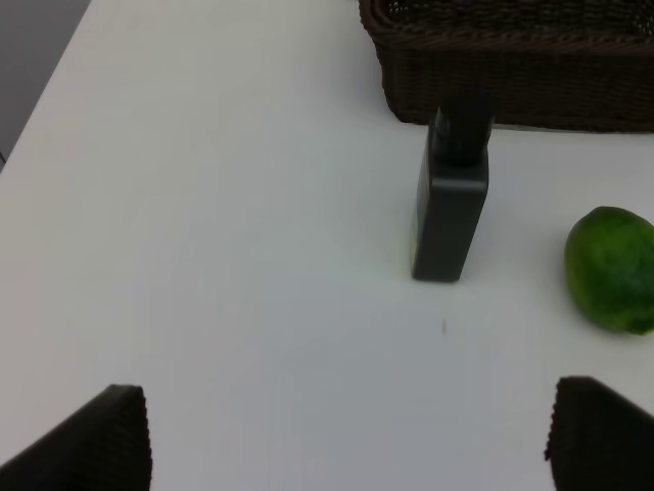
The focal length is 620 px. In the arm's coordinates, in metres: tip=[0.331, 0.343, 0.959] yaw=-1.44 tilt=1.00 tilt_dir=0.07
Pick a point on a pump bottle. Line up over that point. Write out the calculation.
Pump bottle: at (450, 210)
Going straight down, the gripper lands: below the image
Offset right in the image ≈ 0.082 m
Offset up in the image ≈ 0.176 m
Image right, in the arm's axes = (cos(yaw), sin(yaw)) = (cos(-1.44), sin(-1.44)) = (0.130, -0.991)
Image up, in the arm's axes = (-sin(yaw), cos(yaw)) = (0.991, 0.130)
Move = offset right · image right + offset up · image up = 0.082 · (0.130, -0.991) + 0.176 · (0.991, 0.130) = (0.185, -0.058) m
New position = tip + move = (0.331, 0.343) + (0.185, -0.058) = (0.516, 0.285) m
Length of the move = √(0.185² + (-0.058)²) = 0.194 m
Lined up already (within 0.02 m)? 0.194 ≥ 0.02, so no
